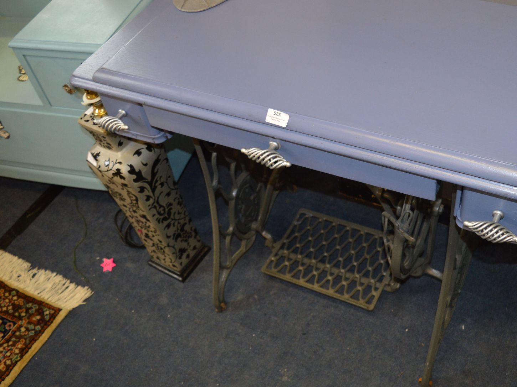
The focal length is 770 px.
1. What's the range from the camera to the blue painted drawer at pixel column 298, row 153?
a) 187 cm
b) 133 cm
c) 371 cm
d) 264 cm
b
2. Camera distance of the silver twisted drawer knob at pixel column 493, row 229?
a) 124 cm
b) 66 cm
a
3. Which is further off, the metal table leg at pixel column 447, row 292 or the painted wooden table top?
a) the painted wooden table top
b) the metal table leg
b
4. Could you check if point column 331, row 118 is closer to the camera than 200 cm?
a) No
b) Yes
b
